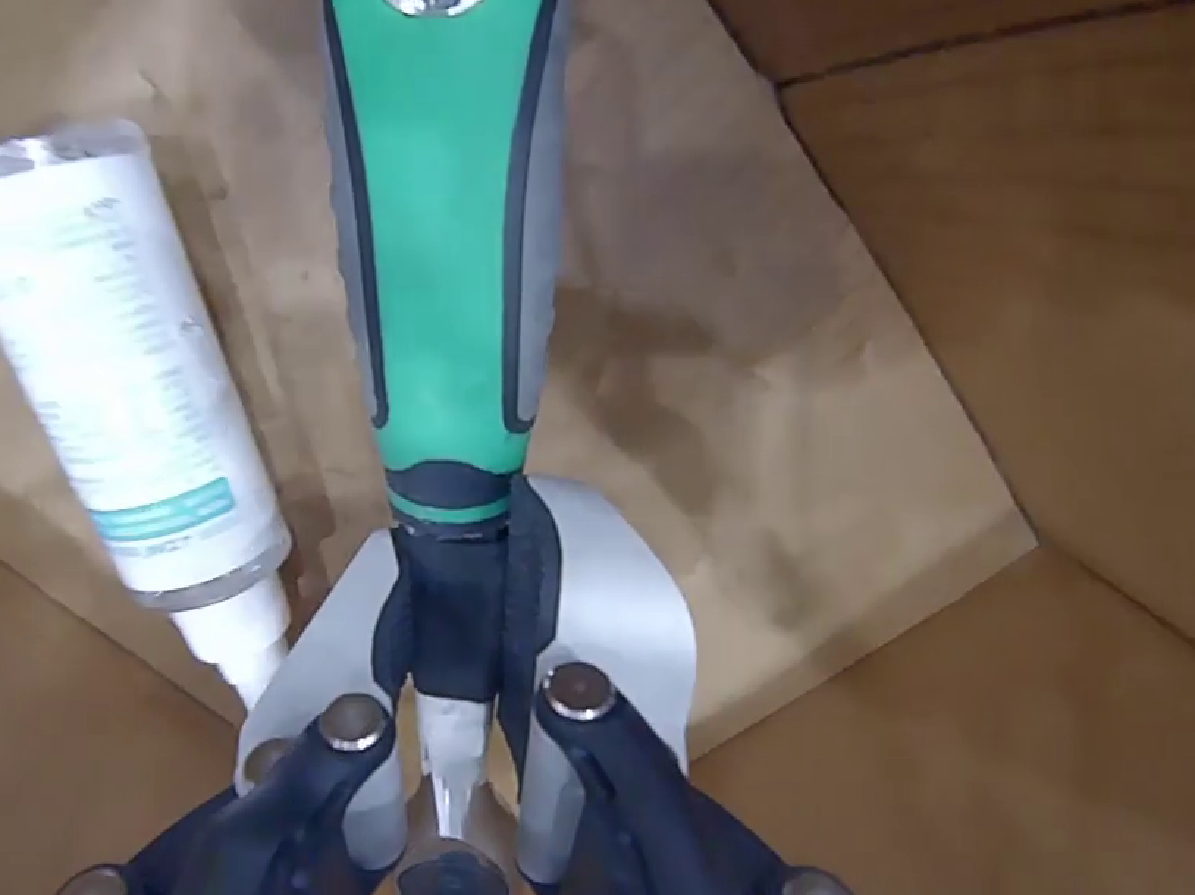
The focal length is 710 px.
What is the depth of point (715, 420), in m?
0.178
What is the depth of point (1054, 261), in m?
0.107
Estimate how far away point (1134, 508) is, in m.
0.142
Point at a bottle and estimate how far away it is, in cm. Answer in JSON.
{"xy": [62, 228], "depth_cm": 12.8}
